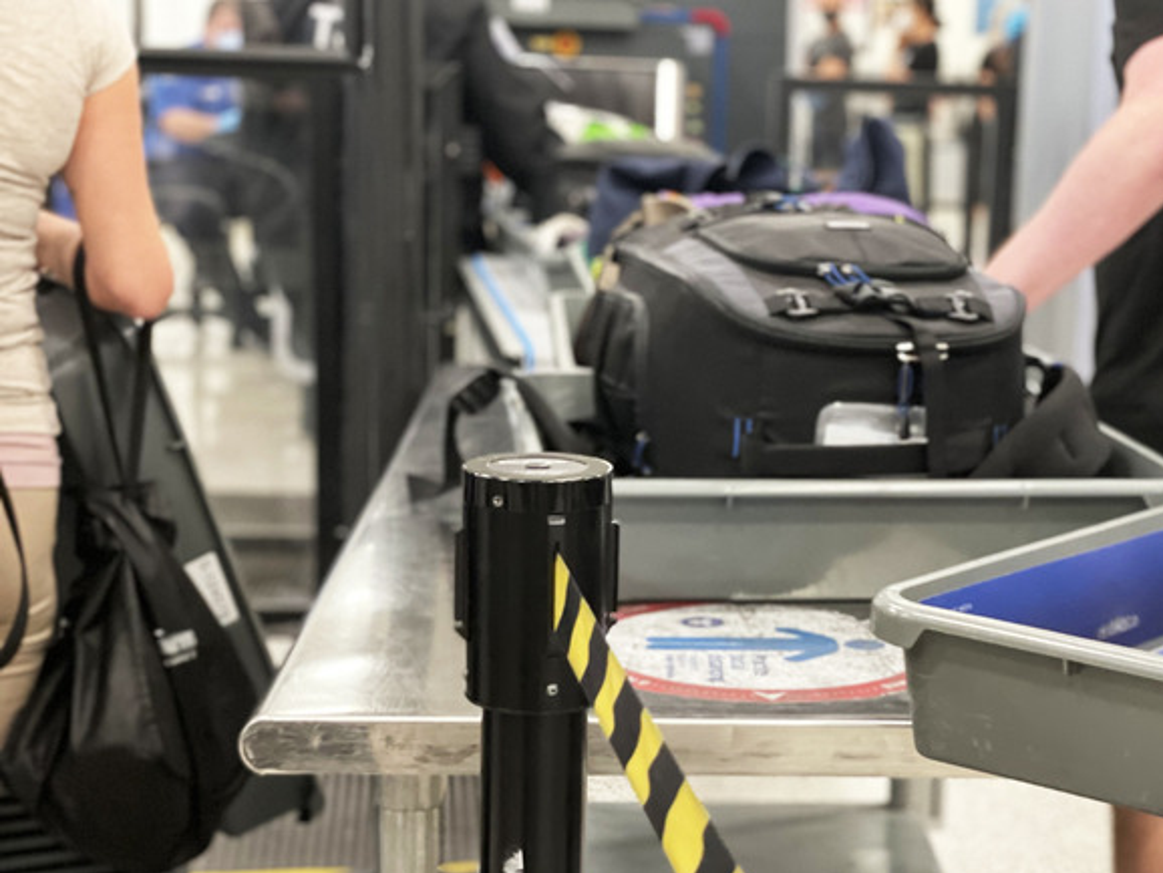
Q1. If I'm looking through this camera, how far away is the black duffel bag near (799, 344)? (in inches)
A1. 79.2 inches

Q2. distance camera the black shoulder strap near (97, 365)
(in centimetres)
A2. 228.6 centimetres

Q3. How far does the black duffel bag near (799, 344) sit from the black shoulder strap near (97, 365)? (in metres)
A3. 0.656 metres

